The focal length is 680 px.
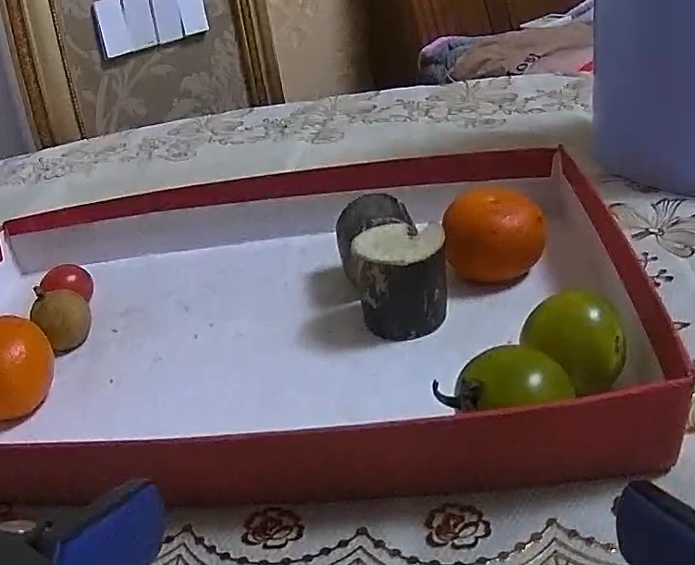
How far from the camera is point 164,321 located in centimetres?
30.8

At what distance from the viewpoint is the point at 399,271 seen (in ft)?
0.81

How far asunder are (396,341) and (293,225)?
0.12 metres

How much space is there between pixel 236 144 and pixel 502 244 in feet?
1.09

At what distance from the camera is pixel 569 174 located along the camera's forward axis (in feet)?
1.03

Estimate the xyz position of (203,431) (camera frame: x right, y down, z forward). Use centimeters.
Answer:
(-5.1, 5.2, 23.5)

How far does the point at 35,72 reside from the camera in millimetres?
882

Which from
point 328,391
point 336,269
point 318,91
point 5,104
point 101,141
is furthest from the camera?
point 318,91

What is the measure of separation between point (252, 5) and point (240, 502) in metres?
1.02

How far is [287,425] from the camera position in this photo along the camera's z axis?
230 millimetres

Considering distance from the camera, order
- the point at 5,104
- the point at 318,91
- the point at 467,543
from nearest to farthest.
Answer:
the point at 467,543
the point at 5,104
the point at 318,91

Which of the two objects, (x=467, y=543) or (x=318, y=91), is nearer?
(x=467, y=543)

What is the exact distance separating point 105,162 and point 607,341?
0.49 meters

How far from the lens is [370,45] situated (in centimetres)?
127.7

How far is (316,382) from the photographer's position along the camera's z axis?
0.25 metres

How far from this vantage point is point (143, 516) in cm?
11.7

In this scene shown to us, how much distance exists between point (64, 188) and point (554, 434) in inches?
18.47

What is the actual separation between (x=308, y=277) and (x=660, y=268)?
0.521ft

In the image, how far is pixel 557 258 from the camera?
0.970 feet

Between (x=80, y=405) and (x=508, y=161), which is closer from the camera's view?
(x=80, y=405)

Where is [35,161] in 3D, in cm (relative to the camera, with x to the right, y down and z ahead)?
(-32.2, -12.6, 65.4)

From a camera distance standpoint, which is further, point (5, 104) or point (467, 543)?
point (5, 104)

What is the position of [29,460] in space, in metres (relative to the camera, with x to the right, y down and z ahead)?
(-0.098, 0.053, 0.190)
